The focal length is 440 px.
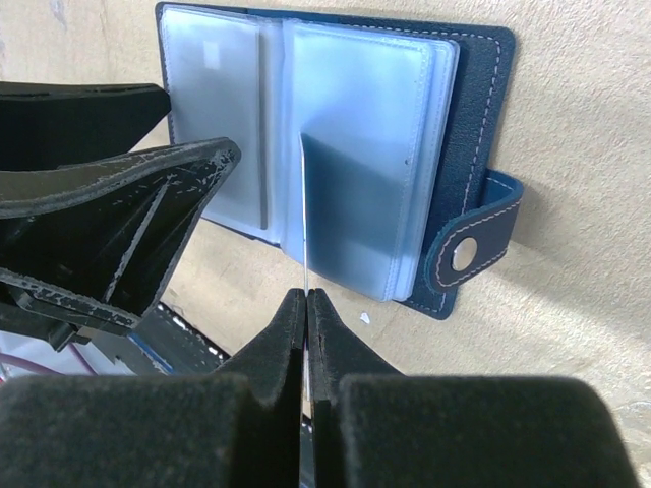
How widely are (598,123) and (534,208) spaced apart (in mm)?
30

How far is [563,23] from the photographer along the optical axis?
11.8cm

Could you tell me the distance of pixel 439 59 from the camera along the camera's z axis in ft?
0.427

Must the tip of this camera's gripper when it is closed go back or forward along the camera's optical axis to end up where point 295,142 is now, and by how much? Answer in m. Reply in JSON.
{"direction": "forward", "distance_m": 0.021}

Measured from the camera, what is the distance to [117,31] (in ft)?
0.757

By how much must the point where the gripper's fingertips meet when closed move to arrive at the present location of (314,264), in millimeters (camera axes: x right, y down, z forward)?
(2, -9, 34)

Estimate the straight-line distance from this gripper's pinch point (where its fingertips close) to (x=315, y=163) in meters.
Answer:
0.050

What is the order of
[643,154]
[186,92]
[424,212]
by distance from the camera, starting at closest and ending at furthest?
[643,154] → [424,212] → [186,92]

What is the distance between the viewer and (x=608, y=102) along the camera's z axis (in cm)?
11.9

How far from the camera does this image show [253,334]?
266mm

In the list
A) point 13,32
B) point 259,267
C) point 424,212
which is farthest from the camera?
point 13,32

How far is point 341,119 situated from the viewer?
15.3cm

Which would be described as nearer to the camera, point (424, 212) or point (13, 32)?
point (424, 212)

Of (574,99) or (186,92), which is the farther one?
(186,92)

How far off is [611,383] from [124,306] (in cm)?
17.1

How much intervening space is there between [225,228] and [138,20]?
0.368ft

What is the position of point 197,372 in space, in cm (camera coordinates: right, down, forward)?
(-9.6, 9.6, 32.6)

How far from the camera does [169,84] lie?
0.669ft

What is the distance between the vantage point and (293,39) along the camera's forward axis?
0.154m

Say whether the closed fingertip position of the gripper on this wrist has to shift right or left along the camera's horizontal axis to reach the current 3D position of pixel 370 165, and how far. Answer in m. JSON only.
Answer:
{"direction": "right", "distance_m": 0.022}

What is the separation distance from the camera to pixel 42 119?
169 millimetres

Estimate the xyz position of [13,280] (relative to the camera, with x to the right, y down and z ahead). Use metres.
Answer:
(-0.086, 0.010, 0.118)

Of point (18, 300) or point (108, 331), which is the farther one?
point (108, 331)

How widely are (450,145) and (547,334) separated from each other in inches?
2.91

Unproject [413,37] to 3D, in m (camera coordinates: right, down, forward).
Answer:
(0.026, -0.062, 0.134)

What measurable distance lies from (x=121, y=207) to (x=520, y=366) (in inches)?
6.10

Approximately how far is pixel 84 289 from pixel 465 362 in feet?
0.479
